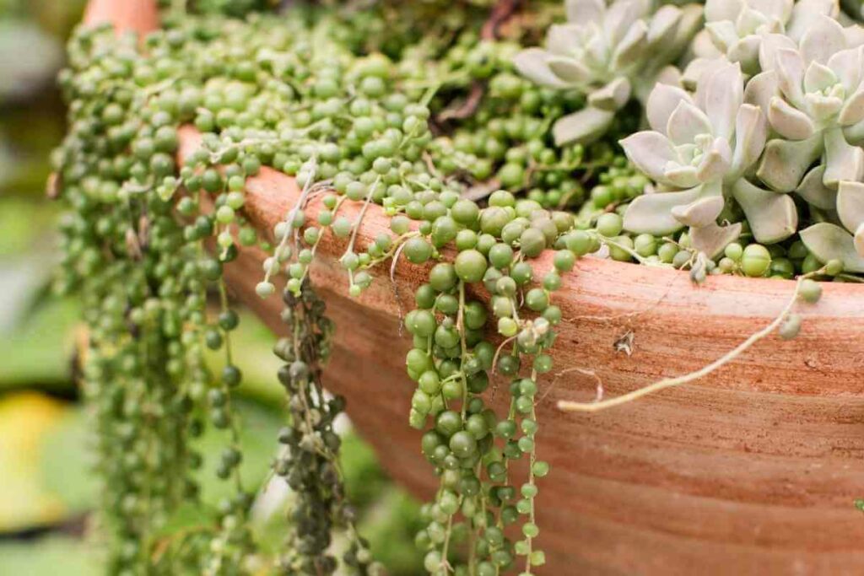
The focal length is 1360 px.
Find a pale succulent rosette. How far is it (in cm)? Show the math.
Location: (703, 163)
Opposite edges: (704, 71), (710, 255)
Apparent size = sqrt((710 - 704)**2 + (255 - 71)**2) = 184 px
Real size ~ 5.6 cm
Distance = focal length * real size / apparent size = 1360 * 5.6 / 184 = 41.4 cm
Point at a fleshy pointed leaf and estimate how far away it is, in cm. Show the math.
Location: (657, 212)
Opposite edges: (623, 226), (702, 192)
Apparent size = sqrt((702 - 623)**2 + (226 - 192)**2) = 86 px
Real size ~ 2.6 cm
Distance = focal length * real size / apparent size = 1360 * 2.6 / 86 = 41.1 cm
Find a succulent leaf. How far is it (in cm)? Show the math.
Location: (766, 212)
Opposite edges: (735, 183), (791, 234)
Apparent size = sqrt((791 - 735)**2 + (234 - 183)**2) = 76 px
Real size ~ 2.3 cm
Distance = focal length * real size / apparent size = 1360 * 2.3 / 76 = 41.2 cm
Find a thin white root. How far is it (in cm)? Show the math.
Location: (686, 376)
Opposite edges: (564, 411), (796, 298)
Apparent size = sqrt((796 - 564)**2 + (411 - 298)**2) = 258 px
Real size ~ 7.1 cm
Distance = focal length * real size / apparent size = 1360 * 7.1 / 258 = 37.4 cm
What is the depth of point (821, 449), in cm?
41.6
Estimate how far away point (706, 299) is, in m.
0.381
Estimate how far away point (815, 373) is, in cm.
38.4
